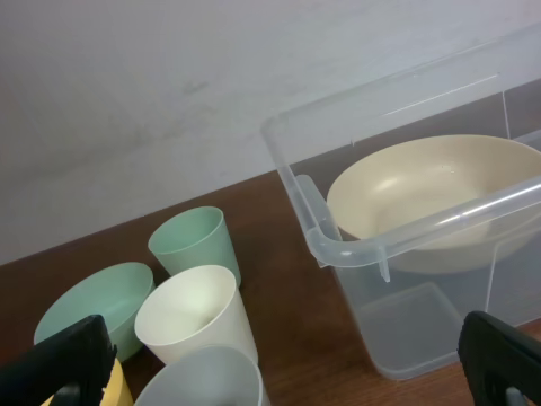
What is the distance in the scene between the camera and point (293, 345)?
12.11 inches

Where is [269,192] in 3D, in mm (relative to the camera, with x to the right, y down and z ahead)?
(0, -16, 564)

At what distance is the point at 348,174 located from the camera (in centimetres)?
40.5

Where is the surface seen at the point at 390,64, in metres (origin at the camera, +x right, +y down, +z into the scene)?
(0.194, -0.222, 0.579)

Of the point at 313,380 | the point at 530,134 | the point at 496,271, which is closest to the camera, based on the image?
the point at 496,271

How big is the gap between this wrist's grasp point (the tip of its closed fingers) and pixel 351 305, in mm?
127

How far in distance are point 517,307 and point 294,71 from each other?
0.451 m

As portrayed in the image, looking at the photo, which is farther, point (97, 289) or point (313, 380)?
point (97, 289)

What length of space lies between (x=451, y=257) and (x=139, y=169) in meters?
0.524

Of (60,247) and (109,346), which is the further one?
(60,247)

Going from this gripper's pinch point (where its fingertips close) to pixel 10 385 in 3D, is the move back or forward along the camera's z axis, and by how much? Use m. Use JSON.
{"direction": "back", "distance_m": 0.031}

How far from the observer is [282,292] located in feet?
1.205

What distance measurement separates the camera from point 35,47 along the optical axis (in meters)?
0.528

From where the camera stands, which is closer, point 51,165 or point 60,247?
point 51,165

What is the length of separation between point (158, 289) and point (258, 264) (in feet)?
0.489

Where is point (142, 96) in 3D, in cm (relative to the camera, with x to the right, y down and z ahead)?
(-19.4, -16.2, 56.6)

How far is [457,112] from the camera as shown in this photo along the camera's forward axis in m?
0.424

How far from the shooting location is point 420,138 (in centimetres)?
43.4

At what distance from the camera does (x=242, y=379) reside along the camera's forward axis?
0.702ft

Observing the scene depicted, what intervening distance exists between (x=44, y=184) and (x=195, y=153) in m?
0.247

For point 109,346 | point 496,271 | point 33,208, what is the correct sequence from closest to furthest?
point 109,346, point 496,271, point 33,208

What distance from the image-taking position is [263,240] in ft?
1.497

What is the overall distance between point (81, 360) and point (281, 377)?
0.756 feet

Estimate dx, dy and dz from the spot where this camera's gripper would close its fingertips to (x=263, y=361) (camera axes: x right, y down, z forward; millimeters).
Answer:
(-10, 98, 209)

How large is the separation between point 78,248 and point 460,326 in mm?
578

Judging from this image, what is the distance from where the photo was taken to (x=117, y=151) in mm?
596

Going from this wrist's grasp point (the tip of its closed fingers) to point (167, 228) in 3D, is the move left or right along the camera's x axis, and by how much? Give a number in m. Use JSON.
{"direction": "left", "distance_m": 0.111}
